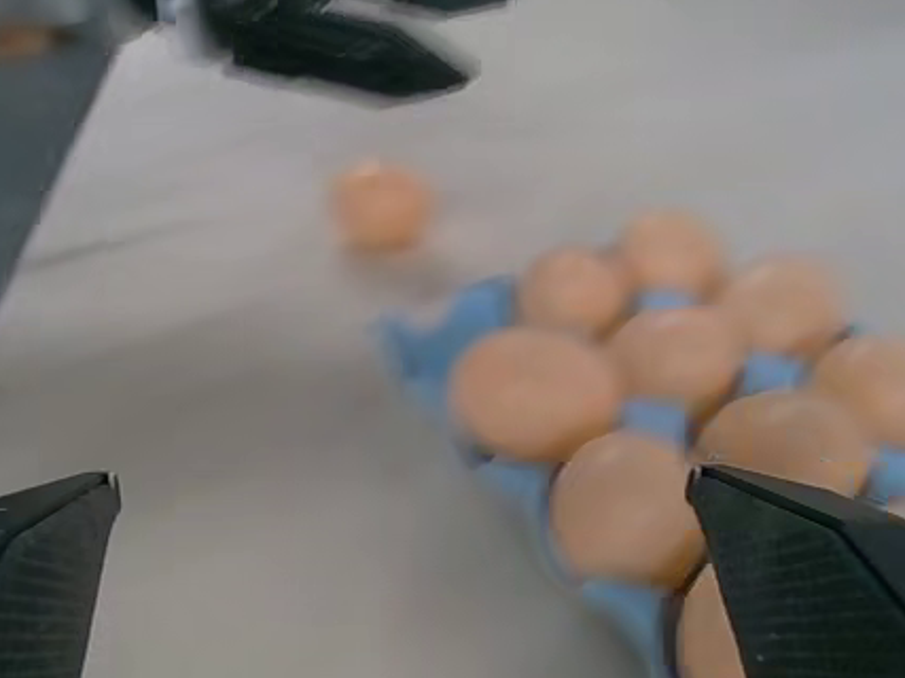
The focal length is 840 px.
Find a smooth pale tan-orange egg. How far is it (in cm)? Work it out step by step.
Pixel: (533, 390)
Endpoints: (452, 381), (617, 408)
Apparent span = √((617 - 452)² + (408 - 381)²) = 167 px
True span ≈ 4.9 cm
Depth = focal length × true span / apparent span = 840 × 4.9 / 167 = 24.6 cm
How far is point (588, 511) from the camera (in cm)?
21.9
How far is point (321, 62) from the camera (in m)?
0.284
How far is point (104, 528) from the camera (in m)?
0.098
